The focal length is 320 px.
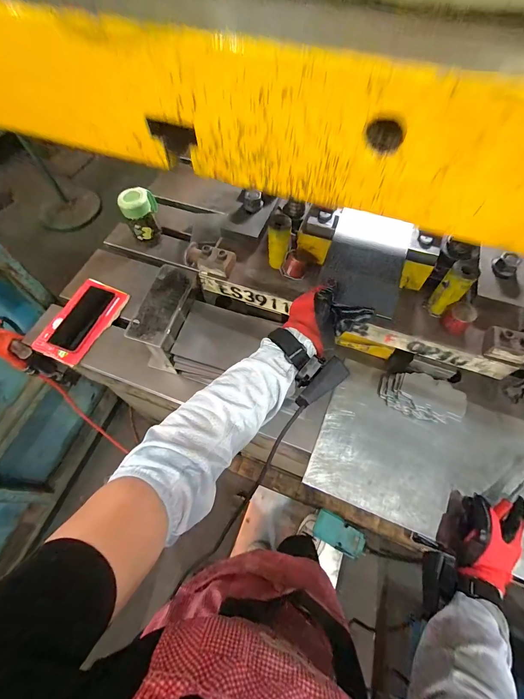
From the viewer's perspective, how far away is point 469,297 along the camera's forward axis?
22.18 inches

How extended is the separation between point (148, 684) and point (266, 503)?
1.18 m

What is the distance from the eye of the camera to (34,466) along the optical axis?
1.29m

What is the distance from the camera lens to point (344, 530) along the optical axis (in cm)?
115.2

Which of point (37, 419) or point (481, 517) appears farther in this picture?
point (37, 419)

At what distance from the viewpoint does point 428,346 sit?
54.4 centimetres

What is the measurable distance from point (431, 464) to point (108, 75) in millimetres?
668

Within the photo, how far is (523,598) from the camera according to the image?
1307 mm

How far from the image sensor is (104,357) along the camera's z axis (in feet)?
2.37

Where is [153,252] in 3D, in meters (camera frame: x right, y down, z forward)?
(-0.294, -0.264, 0.879)

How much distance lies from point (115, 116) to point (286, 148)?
5.32 inches

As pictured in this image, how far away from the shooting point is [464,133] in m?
0.17

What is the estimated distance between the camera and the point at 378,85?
0.540ft

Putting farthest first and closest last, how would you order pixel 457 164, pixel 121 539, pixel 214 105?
pixel 121 539 > pixel 214 105 > pixel 457 164

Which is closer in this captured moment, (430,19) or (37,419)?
(430,19)

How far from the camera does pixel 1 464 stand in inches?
45.40

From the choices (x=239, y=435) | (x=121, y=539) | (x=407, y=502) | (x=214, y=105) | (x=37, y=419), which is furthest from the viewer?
(x=37, y=419)

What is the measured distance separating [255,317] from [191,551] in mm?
1100

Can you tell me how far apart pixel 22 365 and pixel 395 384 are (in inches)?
32.49

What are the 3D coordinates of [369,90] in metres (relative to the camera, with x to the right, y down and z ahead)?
(0.057, -0.138, 0.168)

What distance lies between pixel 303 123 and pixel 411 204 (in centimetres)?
8.7

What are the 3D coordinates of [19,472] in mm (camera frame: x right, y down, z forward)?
(-913, 465, 1240)

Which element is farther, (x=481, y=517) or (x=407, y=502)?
(x=407, y=502)
